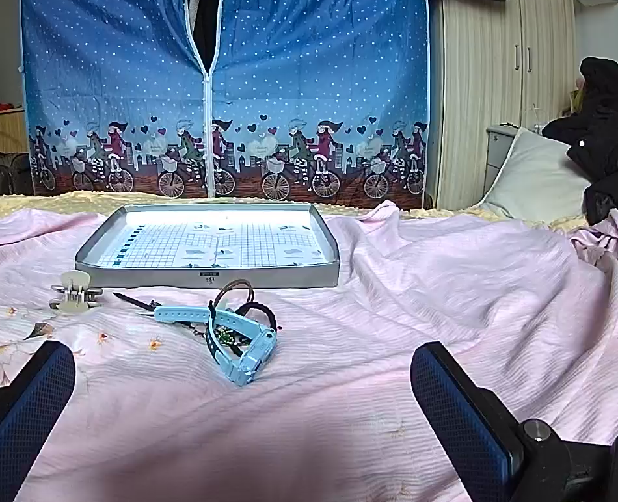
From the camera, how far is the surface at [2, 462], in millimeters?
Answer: It's 54 millimeters away.
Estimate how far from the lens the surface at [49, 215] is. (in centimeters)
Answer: It's roughly 56.1 centimeters from the lens.
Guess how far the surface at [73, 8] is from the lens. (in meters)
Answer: Its depth is about 1.077 meters.
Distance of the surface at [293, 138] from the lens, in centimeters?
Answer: Close to 129.0 centimeters.
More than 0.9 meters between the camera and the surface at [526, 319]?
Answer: no
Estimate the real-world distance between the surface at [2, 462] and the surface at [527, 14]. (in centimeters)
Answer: The distance is about 178.9 centimeters.
